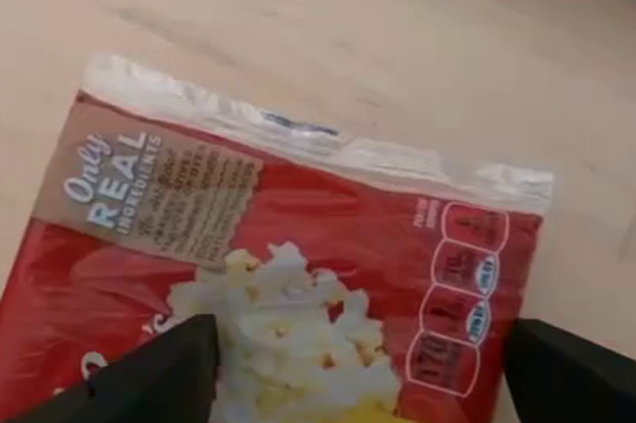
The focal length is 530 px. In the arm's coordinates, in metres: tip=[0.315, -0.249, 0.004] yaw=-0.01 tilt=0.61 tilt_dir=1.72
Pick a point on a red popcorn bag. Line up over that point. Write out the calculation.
Red popcorn bag: at (272, 300)
Where the gripper would land: (357, 335)
Gap right in the image ≈ -0.016 m
Gap up in the image ≈ 0.007 m
Image right, in the arm's axes = (cos(yaw), sin(yaw)) = (cos(-0.01), sin(-0.01)) = (1.000, -0.010)
Image up, in the arm's axes = (-sin(yaw), cos(yaw)) = (0.010, 1.000)
Move = gap right · image right + gap up · image up = -0.016 · (1.000, -0.010) + 0.007 · (0.010, 1.000) = (-0.016, 0.007) m
New position = tip + move = (0.315, -0.249) + (-0.016, 0.007) = (0.299, -0.242) m
Length of the move = √((-0.016)² + 0.007²) = 0.017 m
Already lined up (within 0.02 m)? 0.017 < 0.02, so yes
